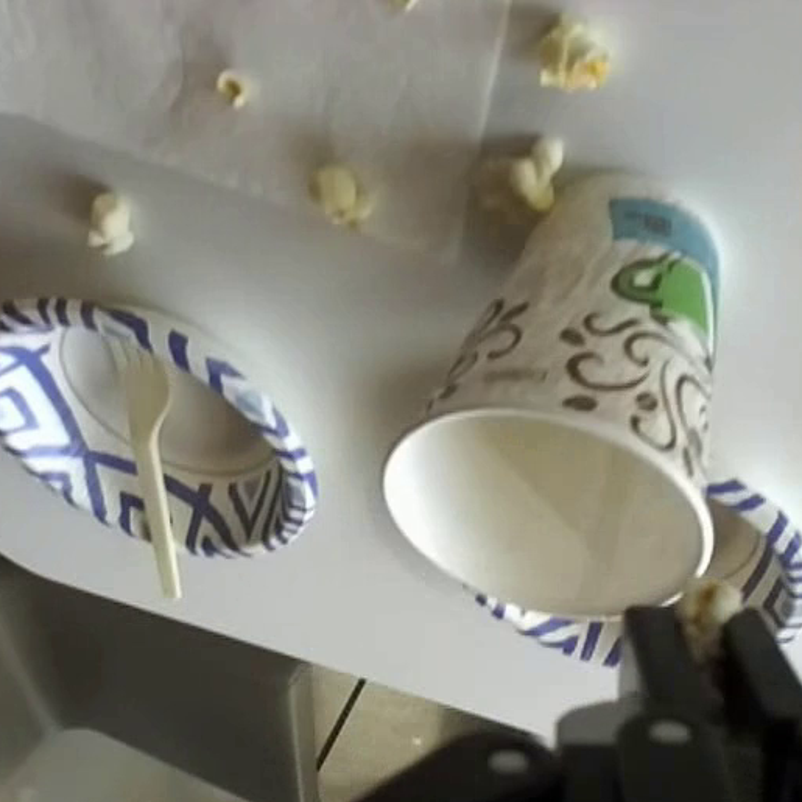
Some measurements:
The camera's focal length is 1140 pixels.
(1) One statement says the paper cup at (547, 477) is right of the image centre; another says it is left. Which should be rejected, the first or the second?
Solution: the second
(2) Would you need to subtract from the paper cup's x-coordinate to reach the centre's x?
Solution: yes
